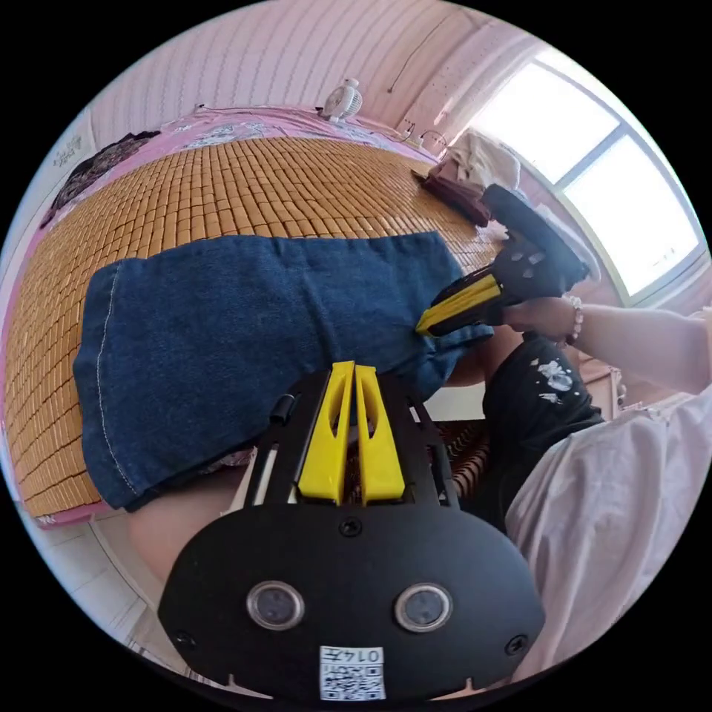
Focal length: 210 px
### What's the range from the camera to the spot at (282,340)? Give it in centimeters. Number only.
21.3

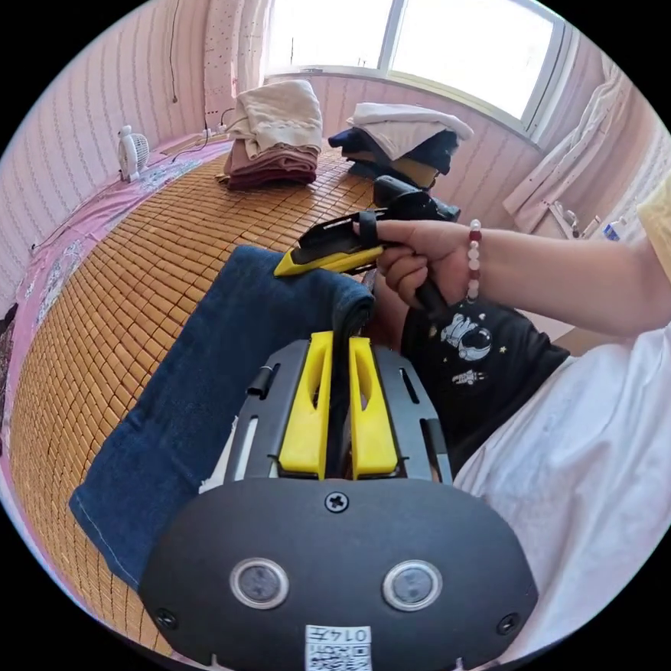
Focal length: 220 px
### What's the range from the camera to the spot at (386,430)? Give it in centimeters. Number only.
7.0

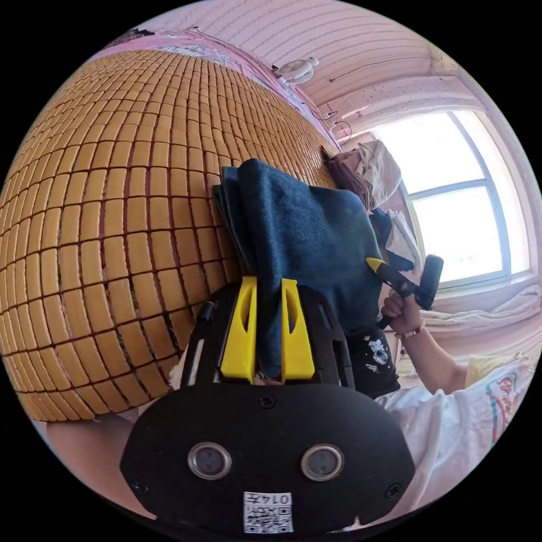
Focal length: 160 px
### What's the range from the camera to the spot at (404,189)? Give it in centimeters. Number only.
143.6

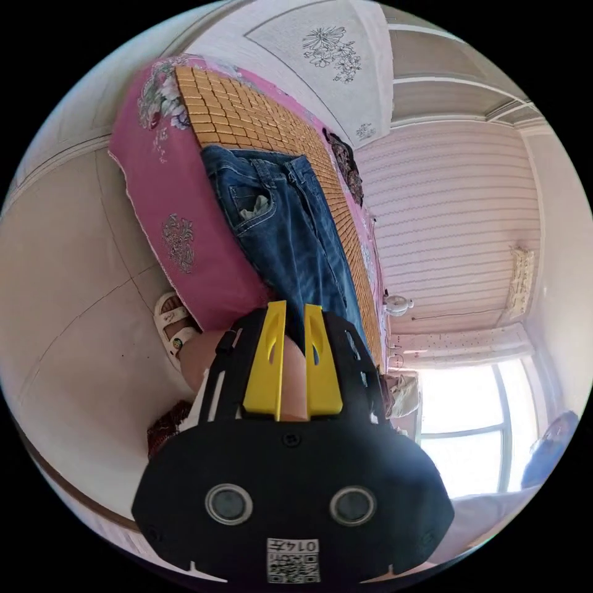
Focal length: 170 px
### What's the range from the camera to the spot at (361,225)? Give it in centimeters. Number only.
128.0

